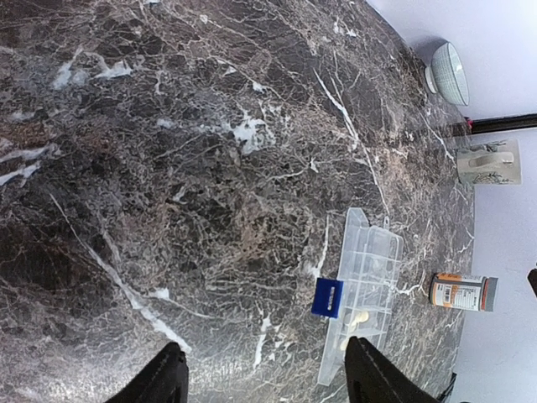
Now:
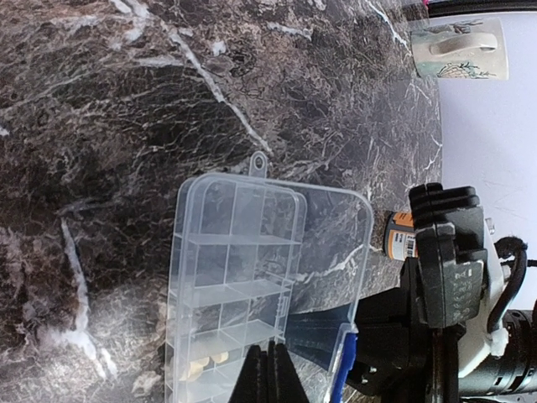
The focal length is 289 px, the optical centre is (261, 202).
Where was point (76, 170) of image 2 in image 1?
[335, 197]
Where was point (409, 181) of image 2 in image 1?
[447, 256]
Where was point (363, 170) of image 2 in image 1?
[423, 238]
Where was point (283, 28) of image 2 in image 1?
[397, 152]
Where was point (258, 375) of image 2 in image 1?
on the gripper
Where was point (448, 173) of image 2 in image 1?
[477, 261]
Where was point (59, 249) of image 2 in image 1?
[324, 227]
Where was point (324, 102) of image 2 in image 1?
[409, 194]
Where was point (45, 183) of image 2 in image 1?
[325, 197]
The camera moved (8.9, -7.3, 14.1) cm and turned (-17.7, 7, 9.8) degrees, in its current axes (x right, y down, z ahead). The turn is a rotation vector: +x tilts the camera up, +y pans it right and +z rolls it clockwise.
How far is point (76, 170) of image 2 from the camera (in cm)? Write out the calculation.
Same point in image 1: (335, 197)
Lens distortion: too large to triangulate
Estimated depth ~ 8.6 cm
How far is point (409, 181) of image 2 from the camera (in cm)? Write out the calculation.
Same point in image 1: (447, 256)
Lens distortion: too large to triangulate
Estimated depth ~ 33.7 cm
